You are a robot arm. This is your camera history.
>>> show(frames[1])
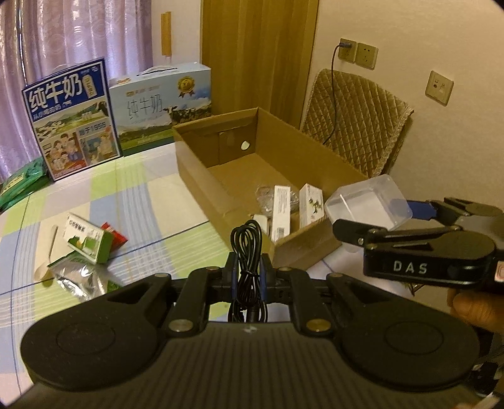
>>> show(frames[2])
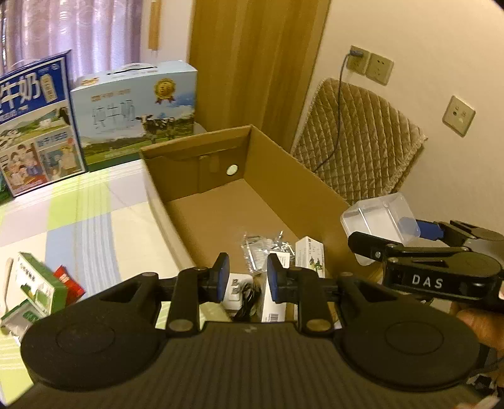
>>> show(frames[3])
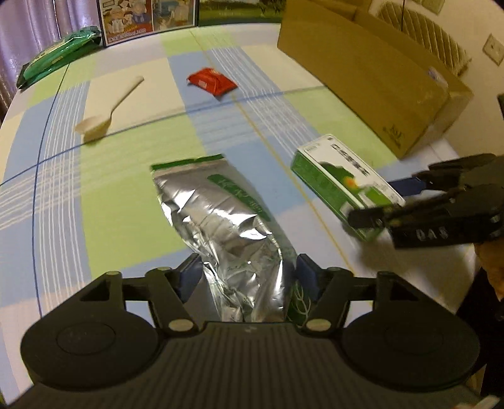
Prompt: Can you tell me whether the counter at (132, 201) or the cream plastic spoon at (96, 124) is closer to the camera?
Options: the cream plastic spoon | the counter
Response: the counter

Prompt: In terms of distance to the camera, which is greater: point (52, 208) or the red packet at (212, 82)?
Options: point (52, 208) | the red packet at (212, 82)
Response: the red packet at (212, 82)

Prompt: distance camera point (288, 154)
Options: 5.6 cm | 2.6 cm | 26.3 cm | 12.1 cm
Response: 26.3 cm

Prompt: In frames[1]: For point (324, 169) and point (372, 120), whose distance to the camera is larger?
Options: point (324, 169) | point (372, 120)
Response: point (372, 120)

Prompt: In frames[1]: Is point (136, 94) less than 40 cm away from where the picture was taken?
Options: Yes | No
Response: No

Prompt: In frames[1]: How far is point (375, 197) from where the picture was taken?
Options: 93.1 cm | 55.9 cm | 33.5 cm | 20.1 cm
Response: 20.1 cm

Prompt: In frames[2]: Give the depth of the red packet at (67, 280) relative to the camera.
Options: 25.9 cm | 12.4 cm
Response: 25.9 cm

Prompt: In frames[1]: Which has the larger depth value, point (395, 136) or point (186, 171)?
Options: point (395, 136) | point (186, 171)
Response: point (395, 136)

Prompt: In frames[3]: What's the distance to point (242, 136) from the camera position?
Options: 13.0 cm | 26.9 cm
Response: 26.9 cm

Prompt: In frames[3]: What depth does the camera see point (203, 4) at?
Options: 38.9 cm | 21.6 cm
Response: 38.9 cm

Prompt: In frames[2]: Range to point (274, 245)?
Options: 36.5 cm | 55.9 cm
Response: 36.5 cm

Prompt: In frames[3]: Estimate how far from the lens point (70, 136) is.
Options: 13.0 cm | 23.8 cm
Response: 23.8 cm

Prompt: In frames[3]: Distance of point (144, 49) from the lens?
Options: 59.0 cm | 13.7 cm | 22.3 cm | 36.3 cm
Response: 36.3 cm

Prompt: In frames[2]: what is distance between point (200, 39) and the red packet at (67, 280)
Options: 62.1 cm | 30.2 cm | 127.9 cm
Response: 62.1 cm

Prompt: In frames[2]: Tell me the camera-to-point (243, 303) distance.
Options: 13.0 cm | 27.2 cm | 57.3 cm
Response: 27.2 cm

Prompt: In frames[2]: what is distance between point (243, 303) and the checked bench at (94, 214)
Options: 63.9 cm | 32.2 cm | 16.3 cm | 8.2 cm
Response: 32.2 cm

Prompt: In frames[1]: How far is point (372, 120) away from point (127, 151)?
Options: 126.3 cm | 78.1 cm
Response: 78.1 cm

